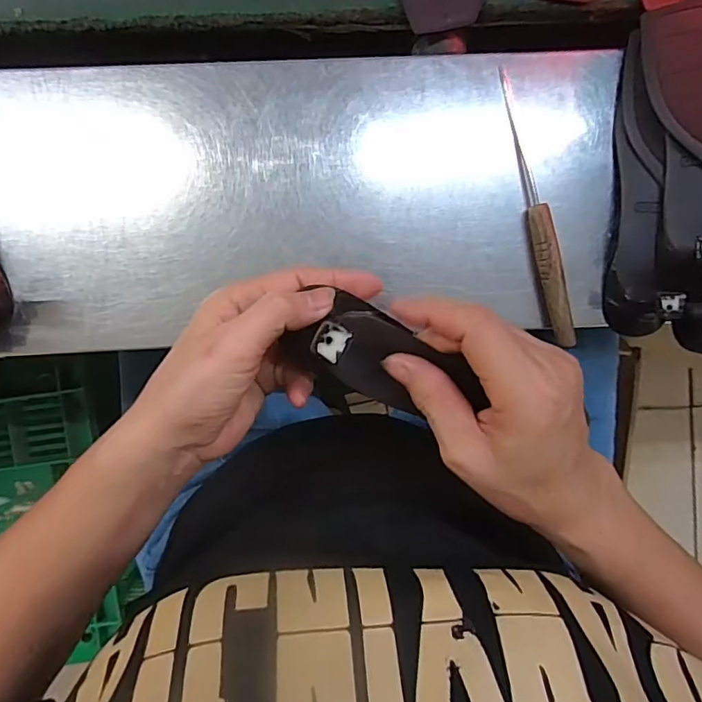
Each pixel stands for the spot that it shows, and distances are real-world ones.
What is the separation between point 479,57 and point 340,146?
11.8cm

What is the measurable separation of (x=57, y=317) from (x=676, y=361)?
1283 mm

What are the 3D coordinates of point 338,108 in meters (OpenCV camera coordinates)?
(-0.009, -0.172, 0.354)

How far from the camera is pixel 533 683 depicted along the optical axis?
20.0 centimetres

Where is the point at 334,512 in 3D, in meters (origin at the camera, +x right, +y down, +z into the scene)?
(-0.010, 0.091, 0.307)

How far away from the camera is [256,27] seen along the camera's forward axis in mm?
367

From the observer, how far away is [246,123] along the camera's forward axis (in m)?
0.352

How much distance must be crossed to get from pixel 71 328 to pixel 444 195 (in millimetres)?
277

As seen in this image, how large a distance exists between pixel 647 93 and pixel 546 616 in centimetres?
33.2

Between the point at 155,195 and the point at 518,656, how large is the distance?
0.332m

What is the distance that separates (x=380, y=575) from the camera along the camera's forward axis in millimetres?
232

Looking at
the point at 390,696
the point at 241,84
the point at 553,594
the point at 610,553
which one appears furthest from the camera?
the point at 241,84

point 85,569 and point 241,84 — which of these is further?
point 241,84

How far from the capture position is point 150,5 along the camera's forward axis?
364mm

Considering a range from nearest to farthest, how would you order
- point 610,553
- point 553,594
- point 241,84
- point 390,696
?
point 390,696 → point 553,594 → point 610,553 → point 241,84

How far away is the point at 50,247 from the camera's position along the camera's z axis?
1.175 feet

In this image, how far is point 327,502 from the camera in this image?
0.328 m

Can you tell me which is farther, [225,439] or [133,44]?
[133,44]

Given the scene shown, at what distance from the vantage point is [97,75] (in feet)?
1.153

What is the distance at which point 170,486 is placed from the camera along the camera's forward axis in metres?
0.277

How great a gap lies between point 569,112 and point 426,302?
22.2 centimetres

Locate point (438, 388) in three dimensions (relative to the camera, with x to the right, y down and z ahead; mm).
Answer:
(43, 17, 257)

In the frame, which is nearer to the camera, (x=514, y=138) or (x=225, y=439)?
(x=225, y=439)
